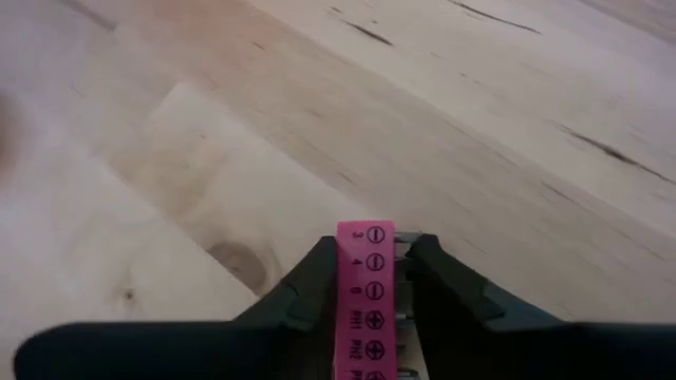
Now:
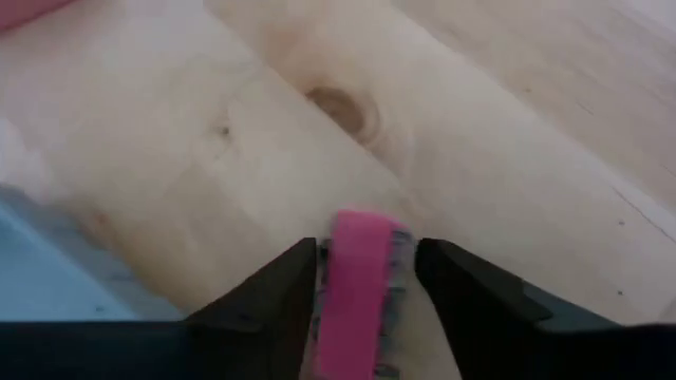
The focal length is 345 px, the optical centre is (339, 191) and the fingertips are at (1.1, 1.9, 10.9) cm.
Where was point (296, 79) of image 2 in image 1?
[197, 233]
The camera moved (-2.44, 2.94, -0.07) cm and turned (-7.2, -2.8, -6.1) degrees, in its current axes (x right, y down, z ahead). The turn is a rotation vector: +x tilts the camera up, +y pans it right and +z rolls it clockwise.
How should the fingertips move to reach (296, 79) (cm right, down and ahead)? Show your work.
In image 1: (197, 233)
Lens distortion: small
With the camera's turn undone = (197, 233) rotated by (7.2, 2.8, 6.1) degrees = (216, 175)
Parallax in y = 175 - 79 = 96 px
Pixels from centre = 175 - 191 = -16 px
Depth = (focal length * move down - pixels from centre * move ahead) / parallax = (345 * 2.94 - (-16) * (-0.07)) / 96 = (1014.3 - 1.12) / 96 = 1013.18 / 96 = 10.6 cm
Right of the camera = (x - centre x) * depth / focal length = (296 - 339) * 10.6 / 345 = -1.3 cm
Down from the camera = (y - centre y) * depth / focal length = (79 - 191) * 10.6 / 345 = -3.4 cm
Offset = (right, down, depth) - fingertips = (-1.3, -3.4, 10.6) - (1.1, 1.9, 10.9) = (-2.4, -5.3, -0.3) cm
Would closing now pinch that exact spot? no
